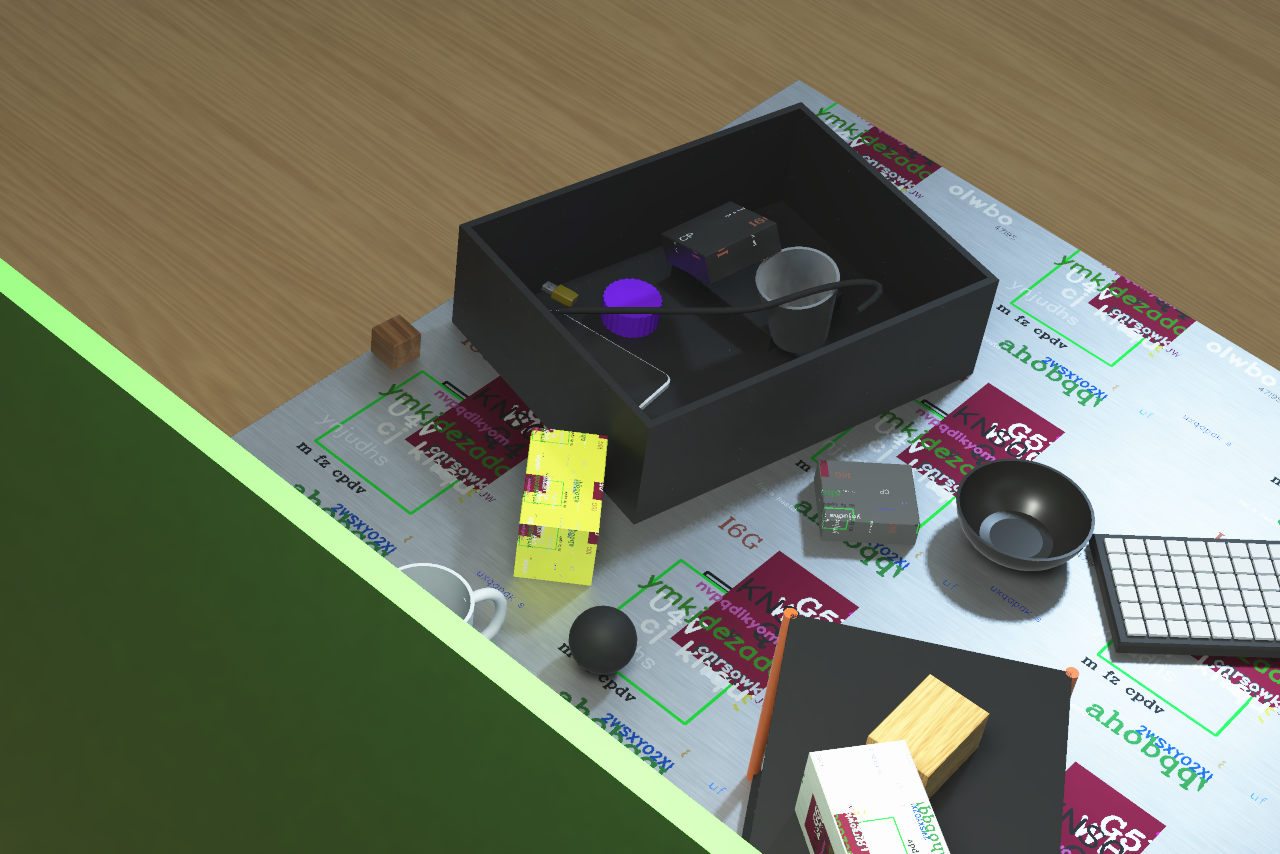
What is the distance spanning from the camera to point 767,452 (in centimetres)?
221.5

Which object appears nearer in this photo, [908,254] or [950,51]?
[908,254]

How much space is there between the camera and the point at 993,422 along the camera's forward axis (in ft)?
7.554

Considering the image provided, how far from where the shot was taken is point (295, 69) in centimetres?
405.8

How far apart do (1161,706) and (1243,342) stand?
186.3 centimetres

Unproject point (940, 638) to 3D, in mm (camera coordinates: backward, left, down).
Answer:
(-2103, -258, 181)

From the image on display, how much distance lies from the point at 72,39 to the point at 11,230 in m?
0.490

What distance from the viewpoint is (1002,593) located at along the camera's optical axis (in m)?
2.148

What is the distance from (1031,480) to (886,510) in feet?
0.481

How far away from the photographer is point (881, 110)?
13.638 feet

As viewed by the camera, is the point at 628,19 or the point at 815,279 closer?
the point at 815,279

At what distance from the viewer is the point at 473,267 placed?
2.241m

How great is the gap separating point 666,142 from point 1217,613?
80.60 inches

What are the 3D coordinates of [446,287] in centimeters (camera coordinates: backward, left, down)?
(-371.7, 29.3, -21.2)

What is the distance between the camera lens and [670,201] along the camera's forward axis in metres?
2.388

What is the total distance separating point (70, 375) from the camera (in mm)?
1558

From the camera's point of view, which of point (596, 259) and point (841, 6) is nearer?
point (596, 259)
